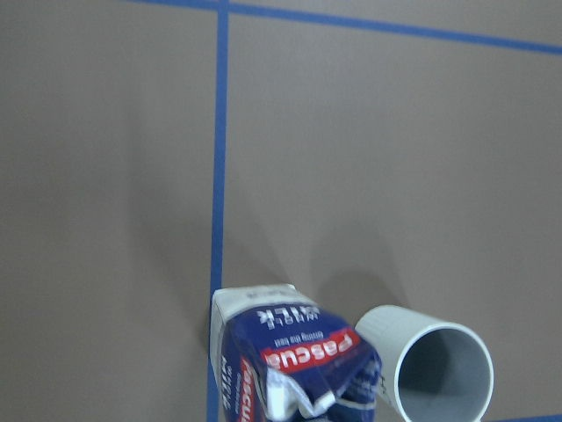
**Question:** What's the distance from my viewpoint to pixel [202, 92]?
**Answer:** 36.5 centimetres

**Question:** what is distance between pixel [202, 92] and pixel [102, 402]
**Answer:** 27.6 centimetres

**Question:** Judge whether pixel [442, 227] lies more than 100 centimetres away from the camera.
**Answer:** No

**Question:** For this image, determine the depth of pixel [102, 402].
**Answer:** 33.6 centimetres

